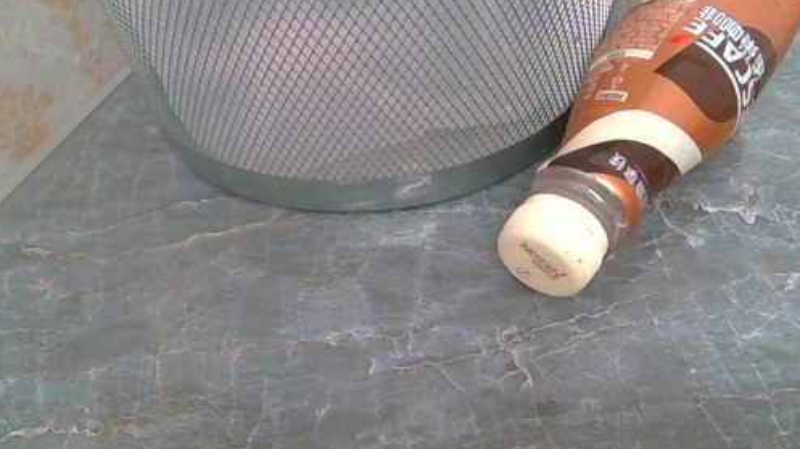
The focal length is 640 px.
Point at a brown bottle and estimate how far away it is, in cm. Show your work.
Position in the image: (681, 71)
Edge pixels: (590, 65), (704, 157)
Span in pixels = sqrt((704 - 590)^2 + (157 - 65)^2) = 146 px
True span ≈ 5.1 cm
Depth = focal length * true span / span in pixels = 640 * 5.1 / 146 = 22.4 cm
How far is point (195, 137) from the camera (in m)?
0.251
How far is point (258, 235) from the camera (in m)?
0.247
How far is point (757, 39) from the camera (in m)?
0.220
